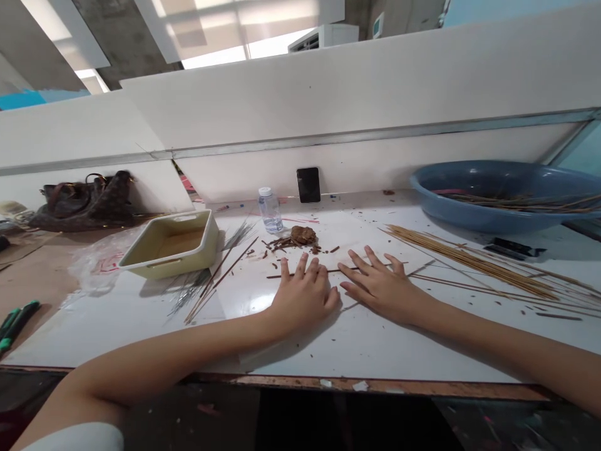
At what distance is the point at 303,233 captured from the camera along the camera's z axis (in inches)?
20.40

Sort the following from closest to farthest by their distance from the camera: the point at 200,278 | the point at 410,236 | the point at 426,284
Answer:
the point at 426,284 → the point at 200,278 → the point at 410,236

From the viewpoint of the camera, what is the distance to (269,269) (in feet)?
1.505

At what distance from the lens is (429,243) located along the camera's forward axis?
0.510m

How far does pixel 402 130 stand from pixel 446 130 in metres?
0.116

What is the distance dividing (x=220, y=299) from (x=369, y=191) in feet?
2.300

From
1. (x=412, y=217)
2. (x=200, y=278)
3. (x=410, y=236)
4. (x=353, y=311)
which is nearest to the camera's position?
(x=353, y=311)

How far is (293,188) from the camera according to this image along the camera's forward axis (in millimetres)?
793

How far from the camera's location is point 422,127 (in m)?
0.572

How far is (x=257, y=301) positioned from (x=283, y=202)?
50.7 centimetres

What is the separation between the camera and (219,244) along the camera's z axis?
0.568 meters

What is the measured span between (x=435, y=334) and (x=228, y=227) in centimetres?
61.3

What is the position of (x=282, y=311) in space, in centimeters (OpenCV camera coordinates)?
(-3.1, 18.5, 31.3)

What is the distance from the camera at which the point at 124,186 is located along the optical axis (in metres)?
0.682

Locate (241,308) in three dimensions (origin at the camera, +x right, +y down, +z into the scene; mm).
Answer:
(-117, 215, 373)

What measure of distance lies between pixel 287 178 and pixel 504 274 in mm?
671

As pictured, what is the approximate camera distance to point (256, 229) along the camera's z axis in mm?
620

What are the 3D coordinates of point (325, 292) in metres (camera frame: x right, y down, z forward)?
(0.045, 0.164, 0.361)

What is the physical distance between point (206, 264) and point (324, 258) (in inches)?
11.68

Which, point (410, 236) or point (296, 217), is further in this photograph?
point (296, 217)

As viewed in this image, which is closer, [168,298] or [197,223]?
[168,298]

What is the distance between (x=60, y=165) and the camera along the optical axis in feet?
2.144

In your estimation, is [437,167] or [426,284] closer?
[426,284]
